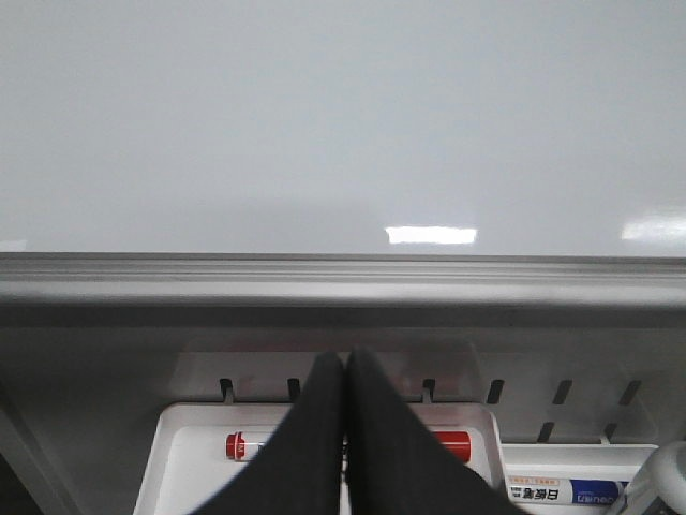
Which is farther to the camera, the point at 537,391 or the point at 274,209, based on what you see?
the point at 537,391

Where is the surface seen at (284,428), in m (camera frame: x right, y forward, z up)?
(-0.010, 0.082, -0.028)

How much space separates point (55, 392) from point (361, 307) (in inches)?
8.63

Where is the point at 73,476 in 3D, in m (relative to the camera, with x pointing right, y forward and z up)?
(-0.200, 0.386, -0.168)

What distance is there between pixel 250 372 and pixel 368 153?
0.16 m

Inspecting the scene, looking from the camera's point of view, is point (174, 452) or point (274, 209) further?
point (174, 452)

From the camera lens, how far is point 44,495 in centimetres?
38.3

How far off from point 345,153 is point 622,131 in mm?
110

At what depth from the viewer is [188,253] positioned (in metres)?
0.21

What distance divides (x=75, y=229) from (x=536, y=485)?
309 mm

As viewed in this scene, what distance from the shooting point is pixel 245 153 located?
0.681 ft

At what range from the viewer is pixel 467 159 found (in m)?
0.21

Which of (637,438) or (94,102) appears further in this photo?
(637,438)

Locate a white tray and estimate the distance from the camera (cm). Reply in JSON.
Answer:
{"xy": [173, 440], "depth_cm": 32.0}

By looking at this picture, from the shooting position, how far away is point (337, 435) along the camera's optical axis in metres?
0.08

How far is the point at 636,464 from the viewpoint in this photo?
34.9cm

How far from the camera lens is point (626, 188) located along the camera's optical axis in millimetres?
207

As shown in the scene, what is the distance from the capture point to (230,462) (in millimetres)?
313
